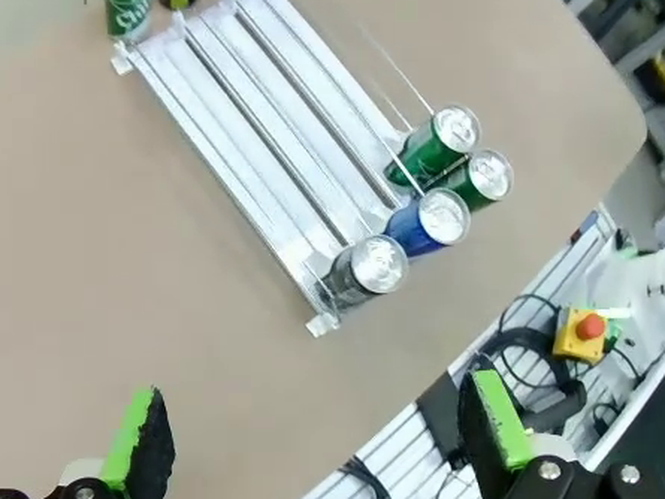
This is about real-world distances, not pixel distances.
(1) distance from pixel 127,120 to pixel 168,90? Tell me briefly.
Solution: It comes to 5.7 cm.
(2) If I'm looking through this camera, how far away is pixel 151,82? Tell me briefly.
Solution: I'd estimate 56.2 cm.
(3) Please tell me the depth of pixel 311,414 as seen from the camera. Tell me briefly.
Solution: Approximately 55.0 cm.
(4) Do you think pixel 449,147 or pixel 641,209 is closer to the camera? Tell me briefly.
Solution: It's pixel 449,147.
